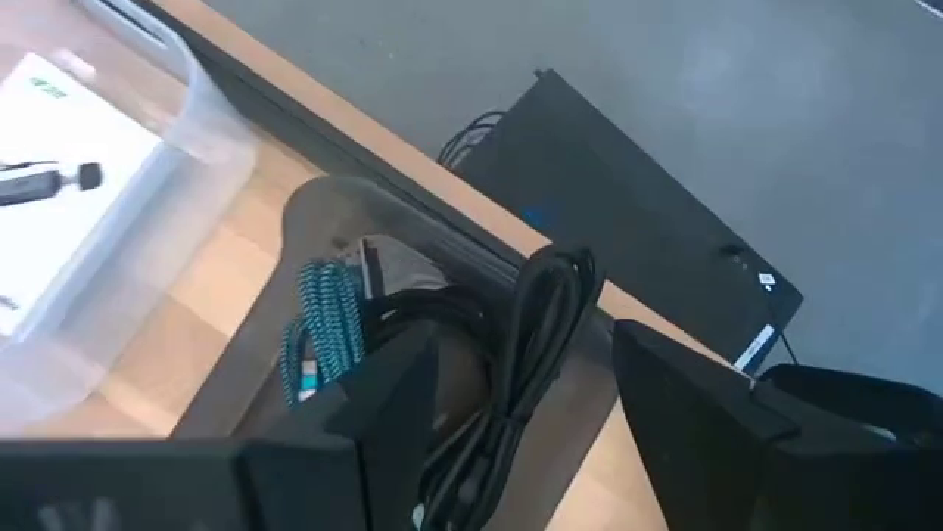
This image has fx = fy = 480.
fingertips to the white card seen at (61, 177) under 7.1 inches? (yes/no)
no
